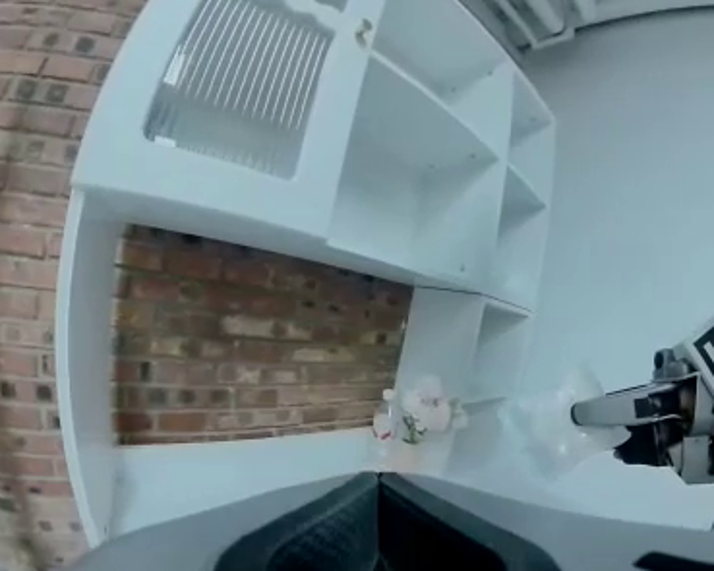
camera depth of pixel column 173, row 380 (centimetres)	55.5
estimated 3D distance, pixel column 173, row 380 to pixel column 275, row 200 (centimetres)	47.6
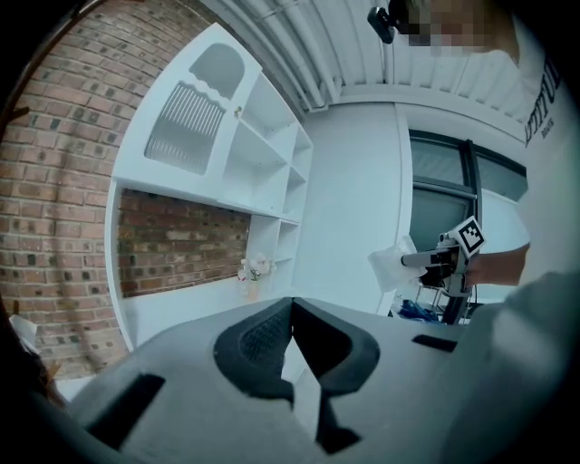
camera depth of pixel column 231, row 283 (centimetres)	79.6
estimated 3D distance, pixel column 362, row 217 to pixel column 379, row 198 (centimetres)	22.7
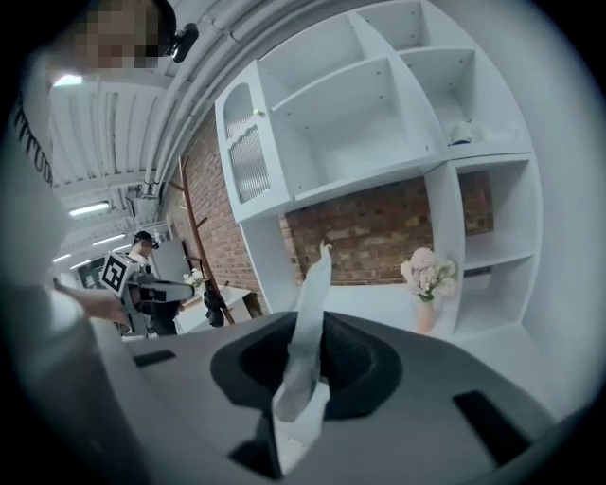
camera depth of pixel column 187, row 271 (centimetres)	179.5
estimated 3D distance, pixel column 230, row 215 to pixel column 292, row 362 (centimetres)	121.1
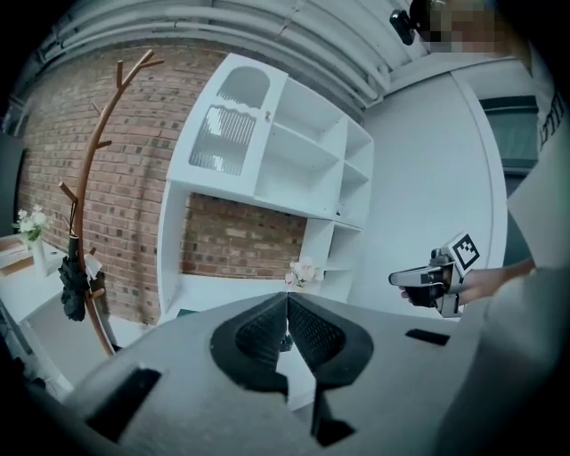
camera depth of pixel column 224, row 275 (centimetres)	74.3
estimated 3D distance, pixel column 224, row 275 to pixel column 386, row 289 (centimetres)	111.9
